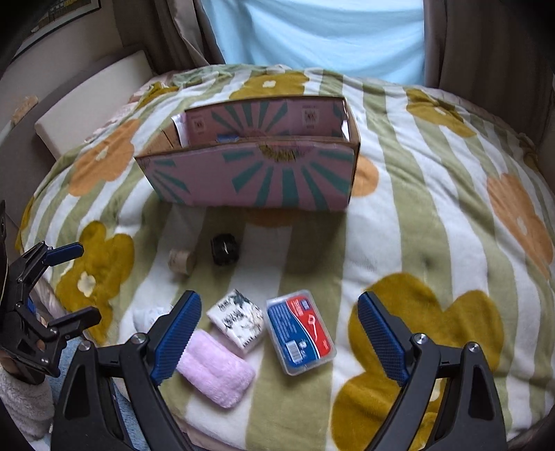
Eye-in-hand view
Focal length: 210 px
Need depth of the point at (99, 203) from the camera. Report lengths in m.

About 0.372 m.

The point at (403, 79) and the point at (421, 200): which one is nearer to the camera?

The point at (421, 200).

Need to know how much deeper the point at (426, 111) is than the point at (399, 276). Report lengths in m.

About 0.215 m.

